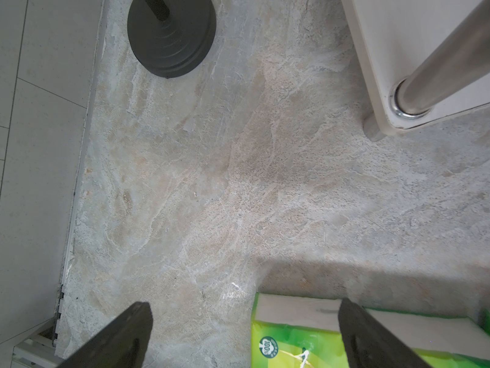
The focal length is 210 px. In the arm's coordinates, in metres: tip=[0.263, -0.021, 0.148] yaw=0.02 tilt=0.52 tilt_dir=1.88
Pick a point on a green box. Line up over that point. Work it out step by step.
Green box: pixel (294, 334)
Where the gripper would land: (266, 243)
Error right in the image ≈ 0.026 m
Error up in the image ≈ -0.055 m
Image right, in the arm's axes = (cos(yaw), sin(yaw)) = (cos(0.02), sin(0.02)) = (1.000, 0.020)
Image up, in the arm's axes = (-sin(yaw), cos(yaw)) = (-0.020, 1.000)
Move = error right · image right + error up · image up = 0.026 · (1.000, 0.020) + (-0.055) · (-0.020, 1.000) = (0.027, -0.054) m
New position = tip + move = (0.263, -0.021) + (0.027, -0.054) = (0.290, -0.075) m
Length of the move = √(0.027² + (-0.054)²) = 0.060 m
Lined up before the move (within 0.02 m)? 0.060 ≥ 0.02, so no
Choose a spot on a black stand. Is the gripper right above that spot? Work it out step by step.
Black stand: pixel (172, 38)
Where the gripper would land: (266, 243)
Error right in the image ≈ -0.107 m
Error up in the image ≈ 0.221 m
Image right, in the arm's axes = (cos(yaw), sin(yaw)) = (cos(0.02), sin(0.02)) = (1.000, 0.020)
Image up, in the arm's axes = (-sin(yaw), cos(yaw)) = (-0.020, 1.000)
Move = error right · image right + error up · image up = -0.107 · (1.000, 0.020) + 0.221 · (-0.020, 1.000) = (-0.111, 0.219) m
New position = tip + move = (0.263, -0.021) + (-0.111, 0.219) = (0.152, 0.198) m
Length of the move = √((-0.111)² + 0.219²) = 0.246 m
Lined up (within 0.02 m)? 0.246 ≥ 0.02, so no
